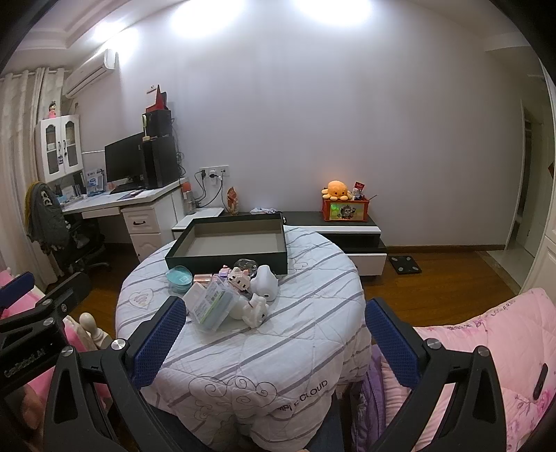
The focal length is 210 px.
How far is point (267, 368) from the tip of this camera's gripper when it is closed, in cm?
20.0

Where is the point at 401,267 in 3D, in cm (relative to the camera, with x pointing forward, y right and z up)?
(156.8, 107.8, -24.3)

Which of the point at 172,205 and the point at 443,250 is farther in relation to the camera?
the point at 443,250

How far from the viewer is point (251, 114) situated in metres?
1.413

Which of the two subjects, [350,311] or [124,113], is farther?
[124,113]

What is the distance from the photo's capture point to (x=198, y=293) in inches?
14.32

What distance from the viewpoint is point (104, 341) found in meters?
0.536

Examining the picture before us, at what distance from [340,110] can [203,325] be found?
5.346 feet

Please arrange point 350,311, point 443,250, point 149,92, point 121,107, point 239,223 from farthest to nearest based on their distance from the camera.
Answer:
point 443,250 → point 121,107 → point 149,92 → point 239,223 → point 350,311

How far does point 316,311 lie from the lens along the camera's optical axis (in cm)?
36.1

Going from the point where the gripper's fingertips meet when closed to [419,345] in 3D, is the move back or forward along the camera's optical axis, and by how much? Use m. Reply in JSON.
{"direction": "back", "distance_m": 0.064}

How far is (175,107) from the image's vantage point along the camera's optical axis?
138.7cm

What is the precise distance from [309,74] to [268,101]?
0.385 metres

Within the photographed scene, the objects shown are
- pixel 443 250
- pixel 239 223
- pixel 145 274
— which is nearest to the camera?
pixel 145 274

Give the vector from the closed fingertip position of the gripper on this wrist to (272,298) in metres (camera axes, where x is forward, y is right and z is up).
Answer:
(0.261, -0.005, -0.075)

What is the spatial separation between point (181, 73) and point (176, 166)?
83.2 cm

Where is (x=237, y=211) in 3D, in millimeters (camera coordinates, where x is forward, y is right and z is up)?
(1697, -294, 217)

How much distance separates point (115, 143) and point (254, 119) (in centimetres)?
126.7

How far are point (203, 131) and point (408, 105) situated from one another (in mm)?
1691

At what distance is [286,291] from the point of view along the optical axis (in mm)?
417

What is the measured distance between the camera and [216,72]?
49.45 inches

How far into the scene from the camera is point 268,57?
1195 mm

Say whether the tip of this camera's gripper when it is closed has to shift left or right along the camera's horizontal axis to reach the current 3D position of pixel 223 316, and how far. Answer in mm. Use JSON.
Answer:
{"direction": "left", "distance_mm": 83}

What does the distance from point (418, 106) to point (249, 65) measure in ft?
4.634

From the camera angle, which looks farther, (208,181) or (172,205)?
(208,181)

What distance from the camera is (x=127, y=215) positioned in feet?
4.053

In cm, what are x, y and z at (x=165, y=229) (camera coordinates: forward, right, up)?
(136.9, -76.1, 5.9)
